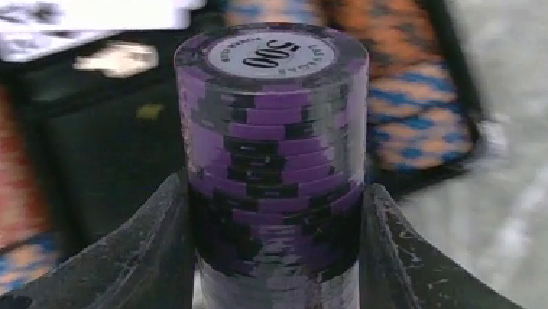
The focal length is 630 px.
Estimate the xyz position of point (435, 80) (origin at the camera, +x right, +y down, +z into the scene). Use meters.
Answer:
(0.070, -0.032, 0.262)

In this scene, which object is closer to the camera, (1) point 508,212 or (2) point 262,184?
(2) point 262,184

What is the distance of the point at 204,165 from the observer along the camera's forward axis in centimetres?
12.6

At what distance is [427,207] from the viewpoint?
31.0 centimetres

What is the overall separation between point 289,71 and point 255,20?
0.148 metres

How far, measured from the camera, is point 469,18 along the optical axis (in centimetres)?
30.6

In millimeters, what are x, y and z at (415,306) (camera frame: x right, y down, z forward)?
(17, 18, 76)

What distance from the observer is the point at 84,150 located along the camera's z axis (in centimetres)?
30.0

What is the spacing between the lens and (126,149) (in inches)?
11.83

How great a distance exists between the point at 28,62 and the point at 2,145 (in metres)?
0.040

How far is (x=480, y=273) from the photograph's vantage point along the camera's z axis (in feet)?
1.024

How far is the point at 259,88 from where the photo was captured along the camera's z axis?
114 millimetres

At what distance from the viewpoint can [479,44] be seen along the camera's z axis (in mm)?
307

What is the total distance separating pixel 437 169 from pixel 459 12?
89 mm

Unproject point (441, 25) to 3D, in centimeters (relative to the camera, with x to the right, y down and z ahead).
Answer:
(7.5, -5.8, 27.2)

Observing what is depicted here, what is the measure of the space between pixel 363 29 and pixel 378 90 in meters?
0.027

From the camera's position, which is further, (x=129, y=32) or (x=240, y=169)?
(x=129, y=32)

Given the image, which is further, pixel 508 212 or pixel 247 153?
pixel 508 212

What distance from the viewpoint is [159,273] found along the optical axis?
97 mm

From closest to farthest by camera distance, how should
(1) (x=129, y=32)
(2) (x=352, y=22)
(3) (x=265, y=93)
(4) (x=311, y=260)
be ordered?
(3) (x=265, y=93) → (4) (x=311, y=260) → (2) (x=352, y=22) → (1) (x=129, y=32)

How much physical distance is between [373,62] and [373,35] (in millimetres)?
12

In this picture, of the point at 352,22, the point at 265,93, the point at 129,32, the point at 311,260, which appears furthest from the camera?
the point at 129,32

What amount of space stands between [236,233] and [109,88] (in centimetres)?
18.6
